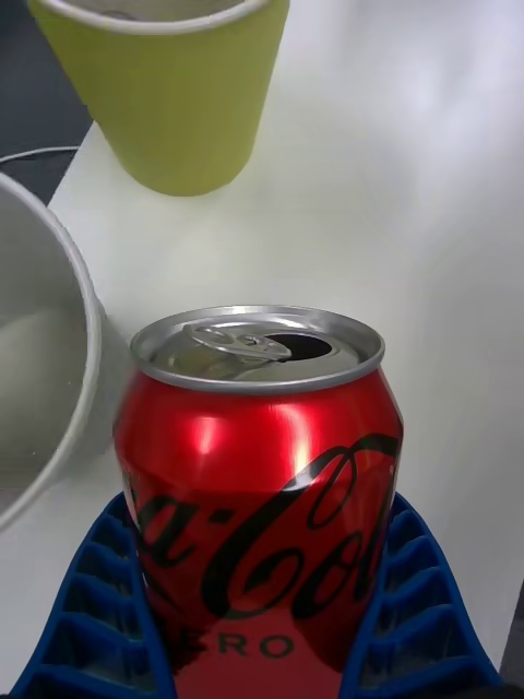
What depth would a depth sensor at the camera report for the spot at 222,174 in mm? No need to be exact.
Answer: About 442 mm
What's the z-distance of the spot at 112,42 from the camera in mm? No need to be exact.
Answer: About 244 mm
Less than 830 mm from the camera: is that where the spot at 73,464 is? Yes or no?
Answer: Yes
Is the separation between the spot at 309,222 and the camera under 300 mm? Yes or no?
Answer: No
